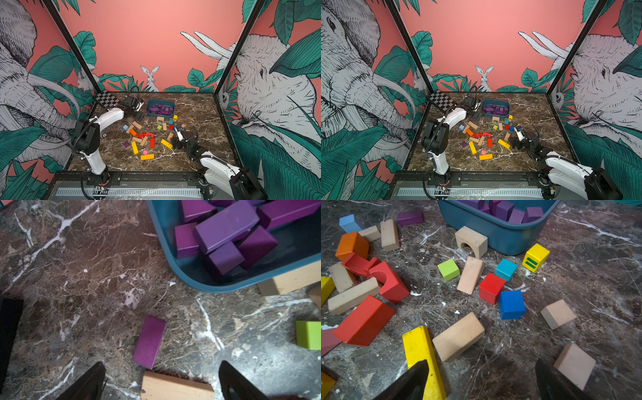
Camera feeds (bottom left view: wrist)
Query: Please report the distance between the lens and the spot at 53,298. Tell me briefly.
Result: 7.8 inches from the camera.
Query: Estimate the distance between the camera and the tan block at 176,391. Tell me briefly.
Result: Around 6.1 inches.
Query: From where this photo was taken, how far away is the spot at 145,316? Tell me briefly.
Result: Somewhere near 7.1 inches.
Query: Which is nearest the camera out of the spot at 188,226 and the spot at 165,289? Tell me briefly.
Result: The spot at 188,226, by the look of it.
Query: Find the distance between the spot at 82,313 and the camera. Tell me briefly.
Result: Maybe 7.6 inches.
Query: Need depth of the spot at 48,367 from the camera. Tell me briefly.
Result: The spot at 48,367 sits about 7.5 inches away.
